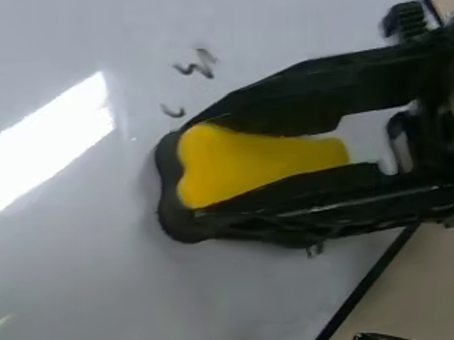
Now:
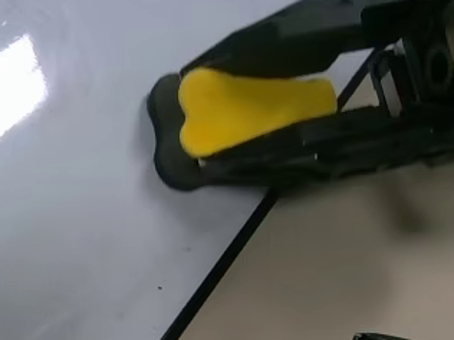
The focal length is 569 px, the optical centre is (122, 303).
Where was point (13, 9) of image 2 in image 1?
[141, 124]
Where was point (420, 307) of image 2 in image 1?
out of view
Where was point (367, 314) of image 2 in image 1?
out of view
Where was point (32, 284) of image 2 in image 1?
out of view
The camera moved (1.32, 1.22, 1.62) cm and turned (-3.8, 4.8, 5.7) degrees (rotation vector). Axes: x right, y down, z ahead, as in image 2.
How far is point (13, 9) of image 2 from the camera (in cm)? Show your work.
Same point in image 1: (141, 124)
Lens distortion: too large to triangulate
Depth ~ 13.7 cm
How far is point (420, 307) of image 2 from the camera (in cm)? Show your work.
Same point in image 1: out of view, so can't triangulate
Depth ~ 17.9 cm
